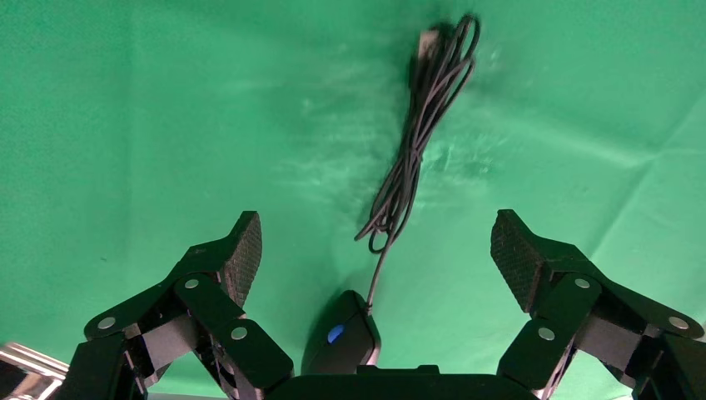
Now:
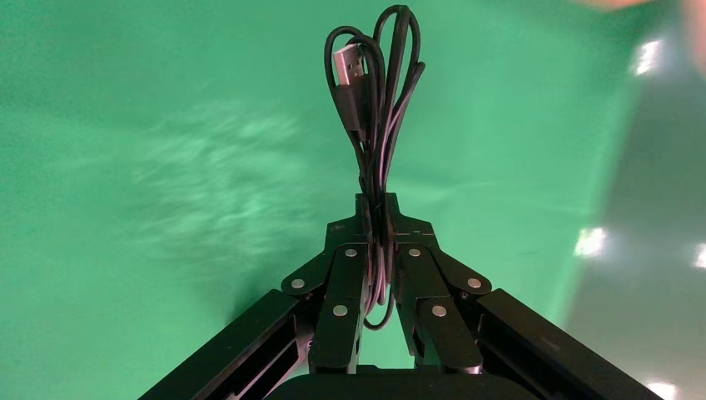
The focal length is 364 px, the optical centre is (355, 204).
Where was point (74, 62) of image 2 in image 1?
out of view
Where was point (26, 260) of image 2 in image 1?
[180, 204]
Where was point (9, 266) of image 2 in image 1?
[164, 210]
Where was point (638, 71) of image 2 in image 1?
out of view
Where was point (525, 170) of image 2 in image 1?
out of view
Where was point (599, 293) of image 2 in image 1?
out of view
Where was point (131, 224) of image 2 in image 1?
[292, 171]
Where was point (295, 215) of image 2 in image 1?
[474, 170]
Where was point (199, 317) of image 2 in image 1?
[351, 274]
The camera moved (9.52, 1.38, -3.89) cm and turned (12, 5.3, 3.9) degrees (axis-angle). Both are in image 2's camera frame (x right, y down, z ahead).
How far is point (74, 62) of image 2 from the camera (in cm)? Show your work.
In image 1: out of view, so can't triangulate
Depth ≈ 21.6 cm
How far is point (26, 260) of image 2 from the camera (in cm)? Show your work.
In image 1: (180, 204)
Lens distortion: small
Corrected for the turn = (180, 204) rotated by (-12, -5.3, -3.9) degrees = (134, 298)
Disparity in x = 134 - 26 = 108 px
Pixels from centre = 134 - 355 = -221 px
Depth = (focal length * move right - pixels from centre * move ahead) / disparity = (364 * 9.52 - (-221) * (-3.89)) / 108 = (3465.28 - 859.69) / 108 = 2605.59 / 108 = 24.1 cm
